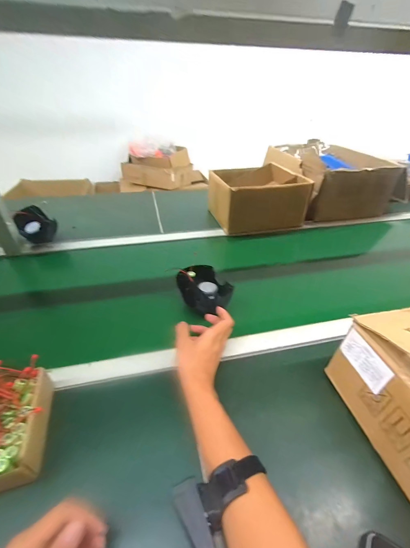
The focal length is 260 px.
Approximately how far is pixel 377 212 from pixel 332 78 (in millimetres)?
1568

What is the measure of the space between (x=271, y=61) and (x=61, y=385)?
2461 millimetres

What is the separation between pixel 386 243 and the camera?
1092mm

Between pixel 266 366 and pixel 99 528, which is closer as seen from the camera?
pixel 99 528

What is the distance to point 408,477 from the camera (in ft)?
1.005

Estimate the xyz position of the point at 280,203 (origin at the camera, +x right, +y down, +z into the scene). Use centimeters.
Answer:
(23.8, -21.8, 83.9)

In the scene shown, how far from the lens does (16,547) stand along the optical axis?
218 mm

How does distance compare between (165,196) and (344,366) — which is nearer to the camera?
(344,366)

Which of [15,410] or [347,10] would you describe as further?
[15,410]

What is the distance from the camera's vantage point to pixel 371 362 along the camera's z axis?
0.351 meters

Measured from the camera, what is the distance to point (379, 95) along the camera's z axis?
1.872m

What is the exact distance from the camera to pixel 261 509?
251 millimetres

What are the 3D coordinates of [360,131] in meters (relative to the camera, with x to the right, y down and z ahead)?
(1.165, -1.054, 2.019)

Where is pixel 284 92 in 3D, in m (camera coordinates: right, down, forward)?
(0.617, -1.393, 2.105)

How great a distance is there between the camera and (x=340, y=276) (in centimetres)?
105.1

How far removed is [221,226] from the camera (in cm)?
85.8

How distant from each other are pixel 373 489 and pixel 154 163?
1.919 meters

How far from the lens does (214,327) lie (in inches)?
17.02

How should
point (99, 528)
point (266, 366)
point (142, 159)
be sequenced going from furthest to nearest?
point (142, 159), point (266, 366), point (99, 528)

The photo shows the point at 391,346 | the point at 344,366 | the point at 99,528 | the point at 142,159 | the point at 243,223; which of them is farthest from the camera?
the point at 142,159

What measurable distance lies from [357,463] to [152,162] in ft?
6.223

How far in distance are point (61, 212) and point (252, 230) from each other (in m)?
0.860

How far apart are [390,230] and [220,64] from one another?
1.777 m
